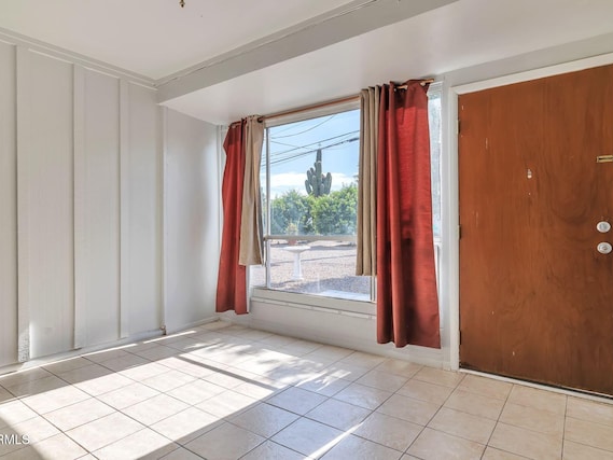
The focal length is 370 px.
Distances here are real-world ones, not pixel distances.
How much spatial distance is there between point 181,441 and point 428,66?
296 centimetres

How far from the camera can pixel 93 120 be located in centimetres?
324

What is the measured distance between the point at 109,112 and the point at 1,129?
0.87 meters

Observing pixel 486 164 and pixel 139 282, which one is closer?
pixel 486 164

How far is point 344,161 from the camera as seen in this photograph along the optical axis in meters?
3.50

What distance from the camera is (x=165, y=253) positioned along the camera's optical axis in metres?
3.84

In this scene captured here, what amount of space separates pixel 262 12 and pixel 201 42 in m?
0.67

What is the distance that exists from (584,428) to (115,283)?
3651 mm

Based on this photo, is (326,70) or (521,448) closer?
(521,448)

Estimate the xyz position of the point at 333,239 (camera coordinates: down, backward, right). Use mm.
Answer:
(93, -3560, 256)

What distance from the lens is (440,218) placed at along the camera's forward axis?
301 centimetres

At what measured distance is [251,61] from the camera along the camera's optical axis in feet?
9.64

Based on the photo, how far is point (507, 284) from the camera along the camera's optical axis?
2738mm

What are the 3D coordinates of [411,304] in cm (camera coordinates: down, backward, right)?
(61, -303, 85)

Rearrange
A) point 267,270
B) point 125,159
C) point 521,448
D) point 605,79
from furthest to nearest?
point 267,270
point 125,159
point 605,79
point 521,448

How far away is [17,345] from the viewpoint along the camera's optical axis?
278 centimetres

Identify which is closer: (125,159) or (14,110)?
(14,110)

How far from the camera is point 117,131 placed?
11.3 ft

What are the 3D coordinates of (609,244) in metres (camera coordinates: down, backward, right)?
(0.09, -2.40, 1.93)

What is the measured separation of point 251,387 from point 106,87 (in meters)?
2.90

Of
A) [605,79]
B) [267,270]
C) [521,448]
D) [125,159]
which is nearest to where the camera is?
[521,448]

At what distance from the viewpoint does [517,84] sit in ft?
8.84

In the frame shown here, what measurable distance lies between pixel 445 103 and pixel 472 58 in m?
0.37
